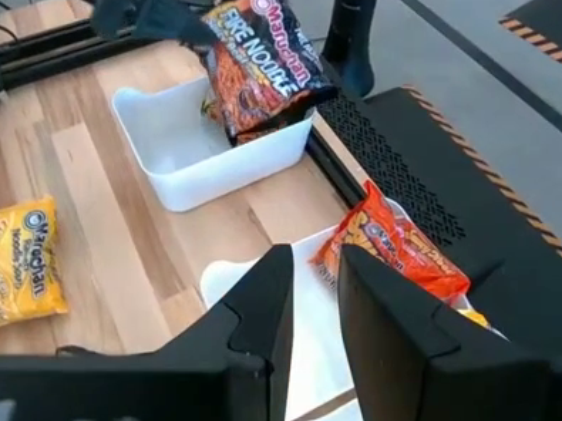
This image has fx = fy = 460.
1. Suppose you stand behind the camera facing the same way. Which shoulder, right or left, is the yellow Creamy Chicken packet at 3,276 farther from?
right
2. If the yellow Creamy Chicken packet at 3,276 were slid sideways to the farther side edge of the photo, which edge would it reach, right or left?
right
